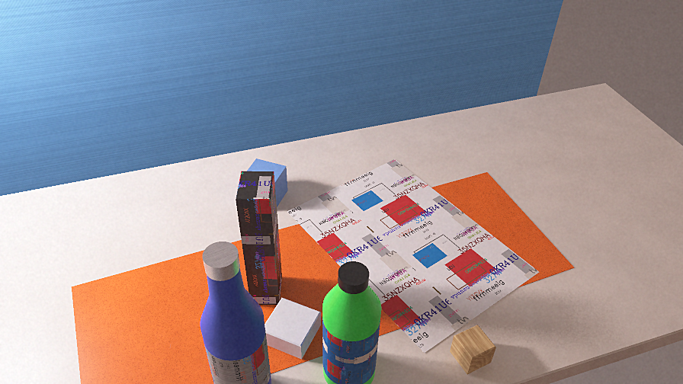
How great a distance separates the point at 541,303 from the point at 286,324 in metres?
0.33

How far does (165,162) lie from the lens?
118.4cm

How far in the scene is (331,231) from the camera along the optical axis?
33.21 inches

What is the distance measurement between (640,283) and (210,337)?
22.47 inches

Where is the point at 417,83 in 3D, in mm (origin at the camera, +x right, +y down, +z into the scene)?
(162, -232, 1260)

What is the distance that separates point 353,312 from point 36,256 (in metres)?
0.48

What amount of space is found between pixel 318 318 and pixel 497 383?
0.715 ft

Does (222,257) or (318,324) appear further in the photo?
(318,324)

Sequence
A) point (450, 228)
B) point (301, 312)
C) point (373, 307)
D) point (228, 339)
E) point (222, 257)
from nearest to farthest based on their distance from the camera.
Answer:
point (222, 257) → point (228, 339) → point (373, 307) → point (301, 312) → point (450, 228)

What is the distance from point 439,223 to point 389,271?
0.12 m

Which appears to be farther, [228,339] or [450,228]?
[450,228]

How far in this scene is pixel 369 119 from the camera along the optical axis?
1.28 meters

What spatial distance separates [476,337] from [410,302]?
0.339ft

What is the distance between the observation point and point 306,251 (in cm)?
81.4

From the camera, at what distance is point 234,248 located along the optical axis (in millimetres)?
507

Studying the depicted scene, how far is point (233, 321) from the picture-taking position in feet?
1.75

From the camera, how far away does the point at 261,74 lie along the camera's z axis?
44.24 inches

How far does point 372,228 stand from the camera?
85.0 cm

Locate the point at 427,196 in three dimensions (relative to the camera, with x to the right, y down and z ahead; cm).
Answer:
(13.1, 0.8, 90.1)

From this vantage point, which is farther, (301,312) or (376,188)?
(376,188)

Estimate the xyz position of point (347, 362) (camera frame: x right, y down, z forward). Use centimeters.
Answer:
(0.6, 17.7, 61.5)

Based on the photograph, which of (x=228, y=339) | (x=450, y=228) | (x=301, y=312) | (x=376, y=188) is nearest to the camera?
(x=228, y=339)

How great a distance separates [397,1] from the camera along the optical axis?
3.663ft
